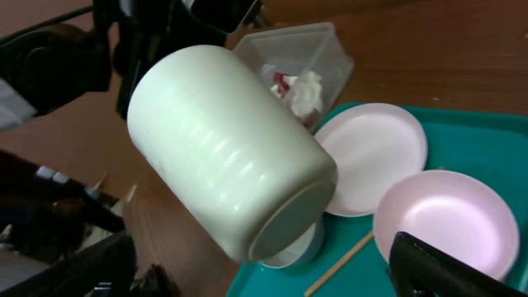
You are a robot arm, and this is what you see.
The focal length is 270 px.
In the photo, is the bowl @ <307, 250> further right or further left than the teal tray @ <477, 140>?
Answer: Left
If the teal tray @ <477, 140> were picked up and set down at the plate @ <371, 139>, which way would it have moved across the image: left or right?
Answer: Left
Would a 58 centimeters advance along the gripper axis leave the fingertips short of the level of the plate @ <371, 139>? Write 1 for yes and 0 for no.
Answer: 0
Can you tell me whether the gripper should move up or down in the image to get closer to the bowl @ <307, 250>?
Answer: Down
Which way in the image, up or down, should the robot move the plate @ <371, 139> to put it at the bowl @ <307, 250>?
Answer: Down
With the bowl @ <307, 250> as the fixed target, is the teal tray @ <477, 140> moved down or up in the image?
Answer: Down
